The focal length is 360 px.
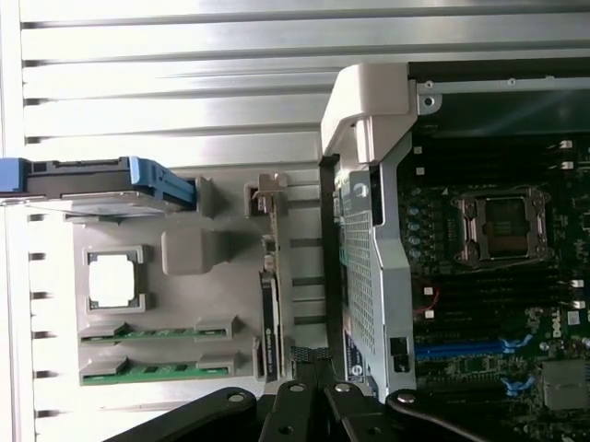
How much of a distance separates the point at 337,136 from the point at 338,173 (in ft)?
0.260

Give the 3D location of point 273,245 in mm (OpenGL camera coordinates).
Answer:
(-17, -16, -296)

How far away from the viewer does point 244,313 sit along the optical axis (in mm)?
363

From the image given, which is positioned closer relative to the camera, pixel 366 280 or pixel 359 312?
pixel 366 280

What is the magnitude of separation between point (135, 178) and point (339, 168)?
0.184m

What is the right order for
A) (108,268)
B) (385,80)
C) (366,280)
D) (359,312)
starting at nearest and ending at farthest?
(385,80) < (366,280) < (359,312) < (108,268)

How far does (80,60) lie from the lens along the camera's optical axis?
1.233ft

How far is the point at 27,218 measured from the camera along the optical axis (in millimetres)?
369

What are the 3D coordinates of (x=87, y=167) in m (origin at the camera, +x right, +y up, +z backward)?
(-0.125, 0.035, -0.218)

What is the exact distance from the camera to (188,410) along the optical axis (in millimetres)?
92

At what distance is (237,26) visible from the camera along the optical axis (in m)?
0.380

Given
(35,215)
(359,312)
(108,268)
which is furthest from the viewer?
(35,215)

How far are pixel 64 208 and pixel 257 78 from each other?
0.734 feet

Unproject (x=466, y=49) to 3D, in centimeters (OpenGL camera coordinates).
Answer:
(18.4, 18.9, -38.4)

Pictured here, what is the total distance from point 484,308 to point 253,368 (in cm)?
23.7

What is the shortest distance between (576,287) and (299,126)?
315 mm

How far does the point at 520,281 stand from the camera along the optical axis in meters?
0.357

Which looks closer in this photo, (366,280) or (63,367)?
(366,280)

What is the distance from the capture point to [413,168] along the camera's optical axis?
354 millimetres

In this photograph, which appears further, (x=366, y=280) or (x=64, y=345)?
(x=64, y=345)

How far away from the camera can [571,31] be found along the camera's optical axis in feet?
1.269

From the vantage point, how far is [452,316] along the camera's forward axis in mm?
355

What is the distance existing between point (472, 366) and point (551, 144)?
0.235 metres
